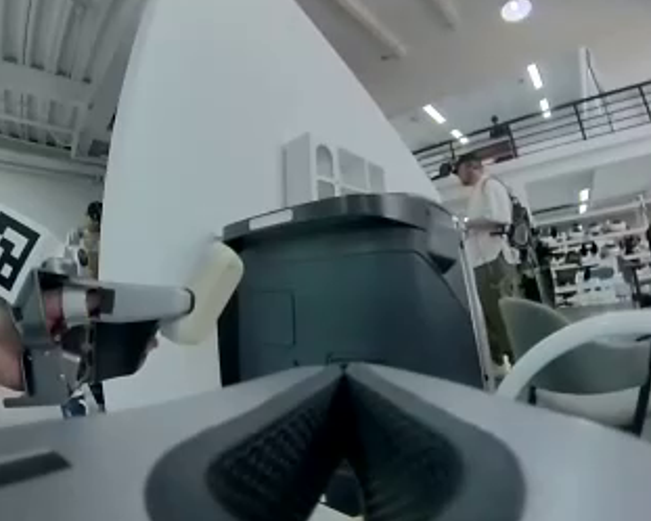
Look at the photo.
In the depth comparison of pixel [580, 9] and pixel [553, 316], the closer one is pixel [553, 316].
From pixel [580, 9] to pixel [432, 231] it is six hundred forty-three centimetres.
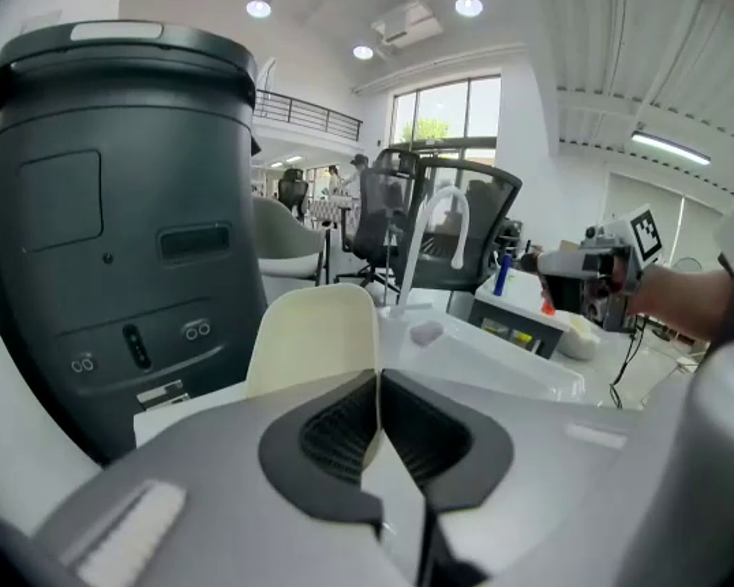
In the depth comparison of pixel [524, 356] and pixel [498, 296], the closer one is pixel [524, 356].
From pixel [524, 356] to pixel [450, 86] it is six hundred seventy-six centimetres.
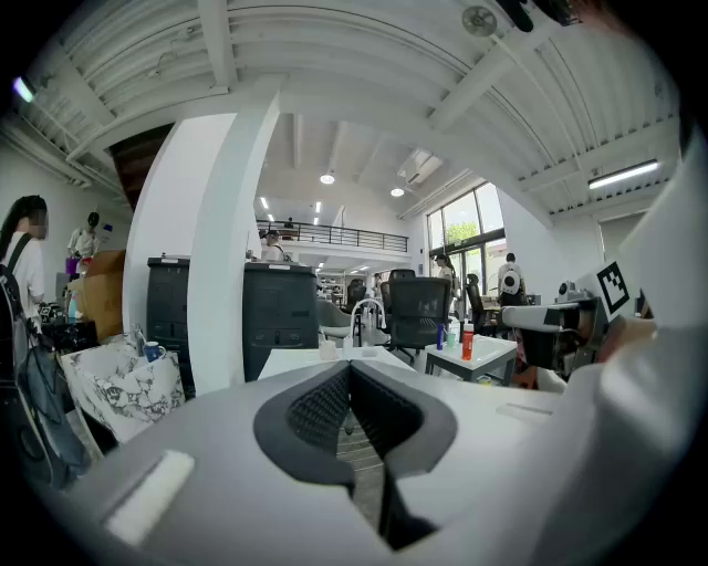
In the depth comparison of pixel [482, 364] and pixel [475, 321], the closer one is pixel [482, 364].
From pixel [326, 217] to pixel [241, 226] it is six hundred twenty centimetres.
